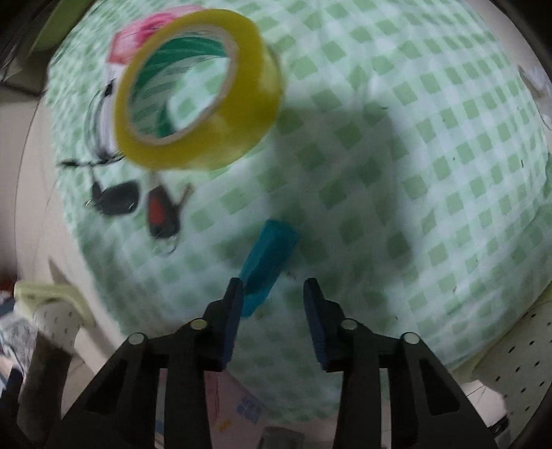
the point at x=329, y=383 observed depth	15.4 cm.
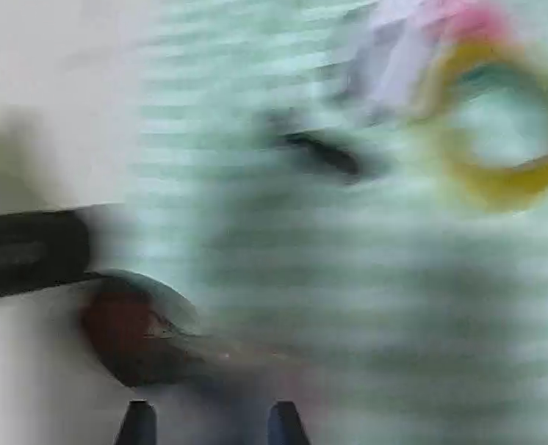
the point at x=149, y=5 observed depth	41.0 cm.
